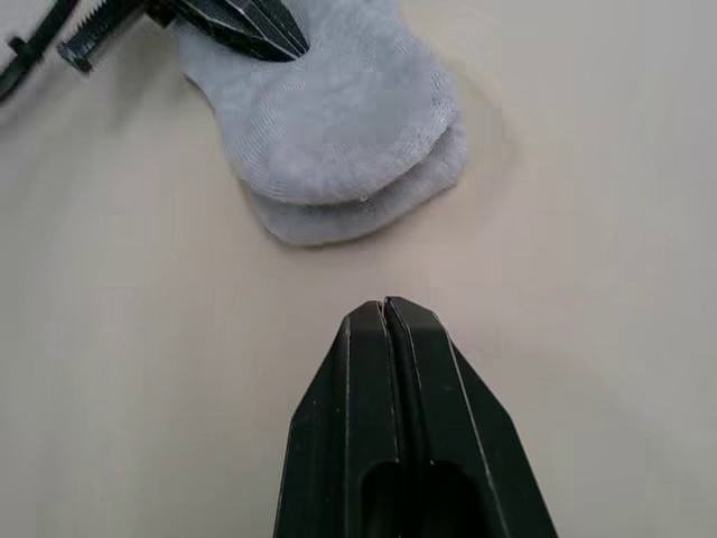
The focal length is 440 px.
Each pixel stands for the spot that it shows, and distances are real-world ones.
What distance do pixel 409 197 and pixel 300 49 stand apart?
0.08 meters

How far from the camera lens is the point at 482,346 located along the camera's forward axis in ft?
0.36

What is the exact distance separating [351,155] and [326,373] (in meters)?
0.07

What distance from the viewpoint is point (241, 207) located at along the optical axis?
0.16 metres

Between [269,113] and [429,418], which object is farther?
[269,113]

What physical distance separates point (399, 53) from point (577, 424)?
0.11m

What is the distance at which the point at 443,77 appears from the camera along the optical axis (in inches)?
4.83

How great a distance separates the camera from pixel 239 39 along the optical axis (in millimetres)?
164

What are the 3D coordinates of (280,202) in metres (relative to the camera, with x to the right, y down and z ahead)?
(-0.024, -0.020, 0.132)

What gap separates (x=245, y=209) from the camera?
156 mm

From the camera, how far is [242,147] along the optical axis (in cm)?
14.1

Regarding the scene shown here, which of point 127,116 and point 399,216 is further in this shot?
point 127,116

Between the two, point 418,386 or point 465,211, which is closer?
point 418,386

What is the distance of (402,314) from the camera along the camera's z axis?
0.08m

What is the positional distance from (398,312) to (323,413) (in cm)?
2.6

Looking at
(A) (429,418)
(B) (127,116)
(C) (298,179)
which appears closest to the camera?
(A) (429,418)

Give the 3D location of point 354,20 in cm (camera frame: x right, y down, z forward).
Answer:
(-0.2, -8.6, 15.2)

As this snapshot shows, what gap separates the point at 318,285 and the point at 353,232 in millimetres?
19

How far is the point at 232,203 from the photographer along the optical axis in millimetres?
161

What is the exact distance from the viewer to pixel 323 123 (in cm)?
13.2

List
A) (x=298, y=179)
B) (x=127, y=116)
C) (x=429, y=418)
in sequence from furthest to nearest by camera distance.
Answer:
1. (x=127, y=116)
2. (x=298, y=179)
3. (x=429, y=418)

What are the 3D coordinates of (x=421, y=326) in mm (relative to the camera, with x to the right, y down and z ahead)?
(11, 10, 75)

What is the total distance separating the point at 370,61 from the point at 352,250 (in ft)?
0.20
